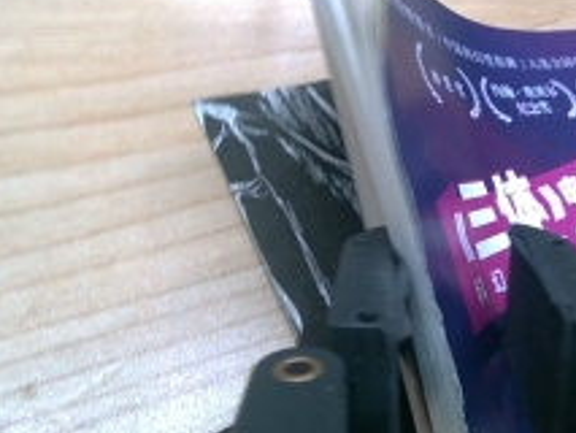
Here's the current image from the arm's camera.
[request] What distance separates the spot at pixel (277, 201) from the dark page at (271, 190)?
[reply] 3 mm
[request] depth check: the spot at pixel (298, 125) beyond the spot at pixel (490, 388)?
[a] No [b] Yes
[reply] [b] Yes
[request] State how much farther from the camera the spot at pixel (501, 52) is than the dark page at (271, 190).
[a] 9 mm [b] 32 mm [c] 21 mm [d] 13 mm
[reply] [b] 32 mm
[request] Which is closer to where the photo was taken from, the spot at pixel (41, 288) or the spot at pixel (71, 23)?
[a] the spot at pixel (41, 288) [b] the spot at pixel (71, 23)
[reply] [a] the spot at pixel (41, 288)
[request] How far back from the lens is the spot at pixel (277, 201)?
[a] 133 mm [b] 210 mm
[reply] [a] 133 mm
